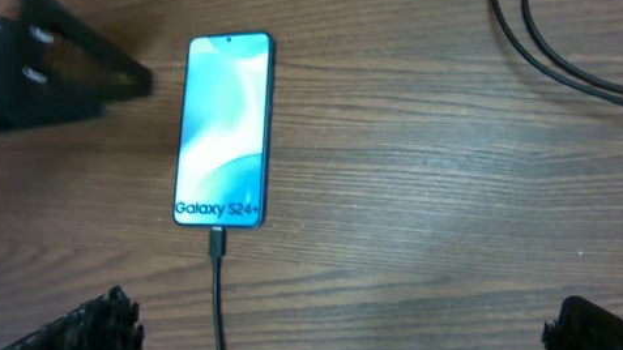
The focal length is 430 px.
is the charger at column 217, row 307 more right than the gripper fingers No.
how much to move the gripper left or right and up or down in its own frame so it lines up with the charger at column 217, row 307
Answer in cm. Left by 10.4 cm, then down by 16.4 cm.
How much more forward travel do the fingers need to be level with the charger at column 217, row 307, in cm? 17.4 cm.
